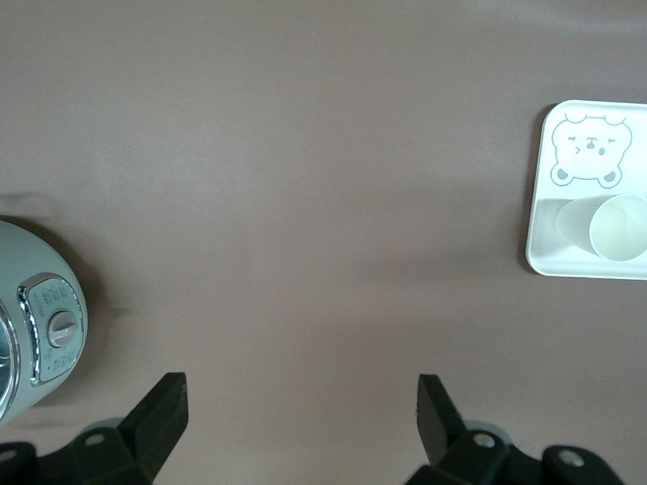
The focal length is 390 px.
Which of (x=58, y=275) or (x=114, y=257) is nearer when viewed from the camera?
(x=58, y=275)

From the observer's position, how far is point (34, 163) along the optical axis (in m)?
0.487

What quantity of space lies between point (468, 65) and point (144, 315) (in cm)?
52.6

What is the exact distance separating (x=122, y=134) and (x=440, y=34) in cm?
40.8

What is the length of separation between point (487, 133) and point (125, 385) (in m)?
0.586

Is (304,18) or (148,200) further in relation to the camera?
(148,200)

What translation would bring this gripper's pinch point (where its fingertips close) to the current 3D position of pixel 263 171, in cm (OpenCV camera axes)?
(-6.9, -15.7, 32.9)

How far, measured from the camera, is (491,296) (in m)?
0.525

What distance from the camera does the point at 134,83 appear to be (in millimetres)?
474

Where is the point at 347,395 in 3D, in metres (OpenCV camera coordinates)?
(0.029, 0.207, 0.544)

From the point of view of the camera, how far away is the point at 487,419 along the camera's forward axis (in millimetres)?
555

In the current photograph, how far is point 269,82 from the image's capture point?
1.563 ft

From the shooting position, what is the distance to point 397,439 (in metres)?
0.557

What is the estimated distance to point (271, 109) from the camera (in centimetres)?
48.2

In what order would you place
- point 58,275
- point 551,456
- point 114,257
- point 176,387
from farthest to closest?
point 114,257, point 58,275, point 176,387, point 551,456

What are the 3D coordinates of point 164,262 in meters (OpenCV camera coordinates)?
(-0.212, 0.020, 0.510)

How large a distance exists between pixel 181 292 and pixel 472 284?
38.7cm

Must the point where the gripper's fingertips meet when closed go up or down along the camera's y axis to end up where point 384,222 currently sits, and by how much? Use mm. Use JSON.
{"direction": "up", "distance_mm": 93}

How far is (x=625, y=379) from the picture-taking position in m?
0.548

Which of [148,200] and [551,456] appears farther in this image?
[148,200]

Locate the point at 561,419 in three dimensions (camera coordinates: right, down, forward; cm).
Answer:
(33.7, 24.8, 55.7)

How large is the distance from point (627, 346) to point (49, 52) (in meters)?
0.842

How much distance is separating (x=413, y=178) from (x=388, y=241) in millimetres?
87

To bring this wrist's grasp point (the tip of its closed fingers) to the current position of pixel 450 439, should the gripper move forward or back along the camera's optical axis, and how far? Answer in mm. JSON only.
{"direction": "back", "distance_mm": 51}

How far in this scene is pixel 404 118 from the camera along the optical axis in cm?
48.6

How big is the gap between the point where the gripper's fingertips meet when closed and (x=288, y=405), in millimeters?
416

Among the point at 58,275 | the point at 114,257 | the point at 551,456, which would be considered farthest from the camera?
the point at 114,257
